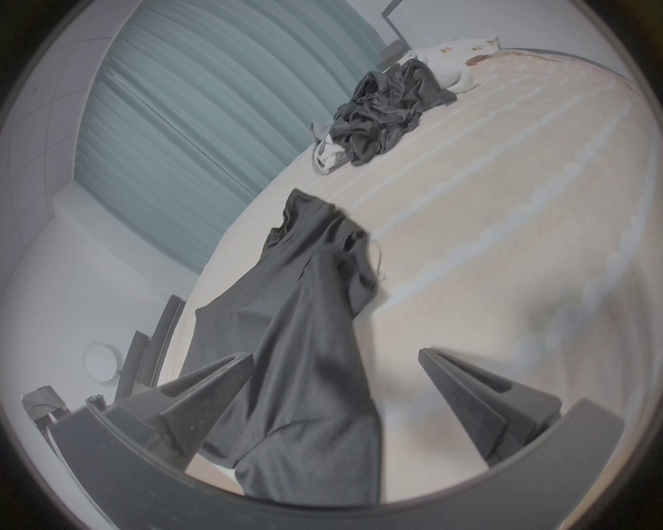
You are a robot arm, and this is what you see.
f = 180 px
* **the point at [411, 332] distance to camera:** 10.9 cm
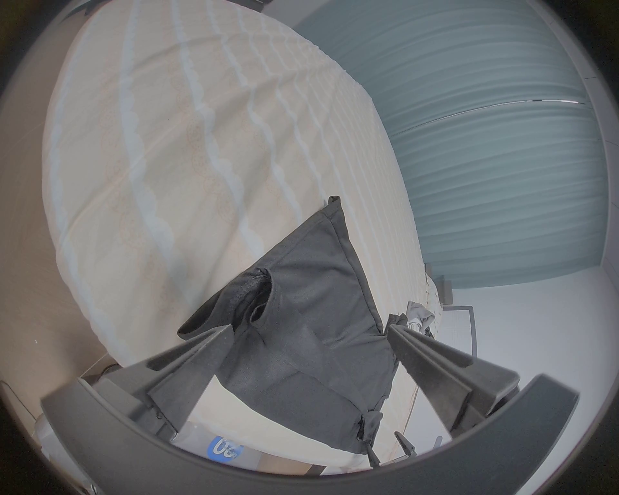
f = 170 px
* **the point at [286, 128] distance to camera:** 21.7 cm
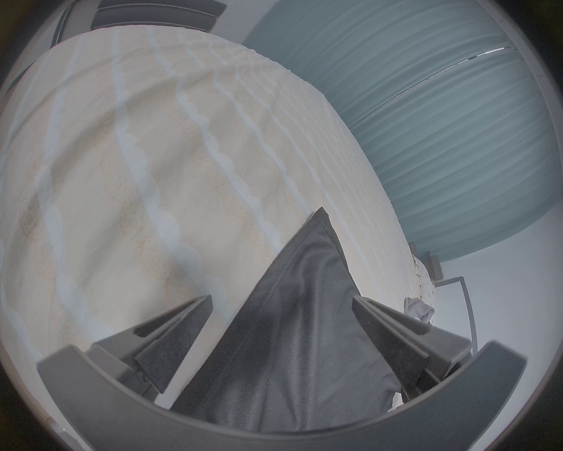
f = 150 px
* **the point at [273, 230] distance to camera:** 15.8 cm
